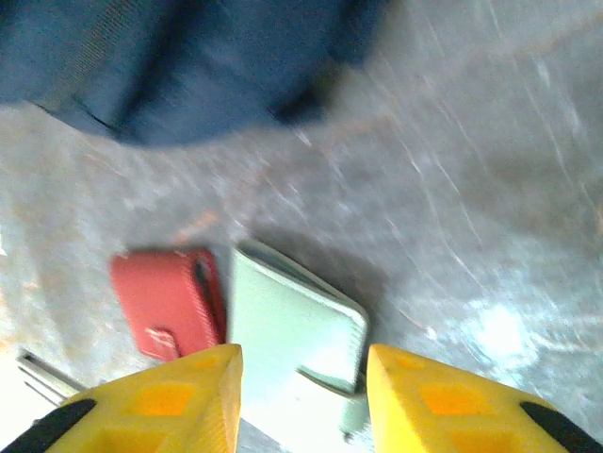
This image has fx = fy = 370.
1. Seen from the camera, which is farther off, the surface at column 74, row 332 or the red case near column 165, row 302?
the surface at column 74, row 332
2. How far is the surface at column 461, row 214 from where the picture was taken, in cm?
about 12 centimeters
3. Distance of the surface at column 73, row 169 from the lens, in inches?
about 11 inches
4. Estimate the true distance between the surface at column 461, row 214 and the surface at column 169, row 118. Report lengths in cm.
about 10 centimeters
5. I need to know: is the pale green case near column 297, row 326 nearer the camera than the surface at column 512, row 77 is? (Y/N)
N
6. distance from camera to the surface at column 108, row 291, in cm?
about 31 centimeters
